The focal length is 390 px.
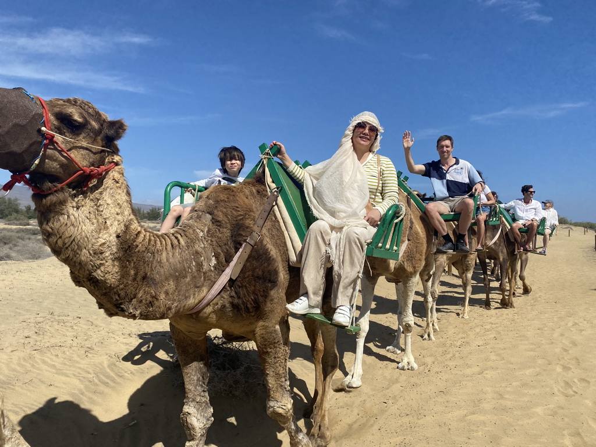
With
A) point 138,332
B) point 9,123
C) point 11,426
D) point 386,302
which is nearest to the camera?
point 9,123

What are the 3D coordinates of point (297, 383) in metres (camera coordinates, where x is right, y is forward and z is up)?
(-0.01, 5.31, -2.20)

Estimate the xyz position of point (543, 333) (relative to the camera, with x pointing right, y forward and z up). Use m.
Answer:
(4.43, 6.99, -1.98)

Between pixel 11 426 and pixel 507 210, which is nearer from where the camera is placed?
pixel 11 426

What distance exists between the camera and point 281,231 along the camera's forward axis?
3352 millimetres

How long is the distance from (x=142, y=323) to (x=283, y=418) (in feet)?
15.5

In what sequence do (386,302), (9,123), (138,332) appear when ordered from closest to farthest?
1. (9,123)
2. (138,332)
3. (386,302)

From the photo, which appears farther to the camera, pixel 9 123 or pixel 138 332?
pixel 138 332

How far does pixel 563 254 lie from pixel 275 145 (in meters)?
25.9

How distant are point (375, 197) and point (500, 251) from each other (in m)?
8.07

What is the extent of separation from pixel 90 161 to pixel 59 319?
5923 millimetres

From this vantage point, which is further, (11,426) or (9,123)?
(11,426)

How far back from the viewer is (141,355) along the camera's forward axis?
5.52 metres

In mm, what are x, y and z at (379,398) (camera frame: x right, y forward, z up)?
(1015, 4840, -2193)

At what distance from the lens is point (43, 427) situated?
3.93 metres

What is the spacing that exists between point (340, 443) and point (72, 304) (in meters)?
6.52

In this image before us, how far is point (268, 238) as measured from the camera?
3129 millimetres

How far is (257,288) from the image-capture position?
2838 mm

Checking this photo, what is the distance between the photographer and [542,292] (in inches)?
476

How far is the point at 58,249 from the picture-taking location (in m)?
2.02

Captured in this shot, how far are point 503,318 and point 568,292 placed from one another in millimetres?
4435

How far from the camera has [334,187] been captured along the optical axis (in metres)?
3.39

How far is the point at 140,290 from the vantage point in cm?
227
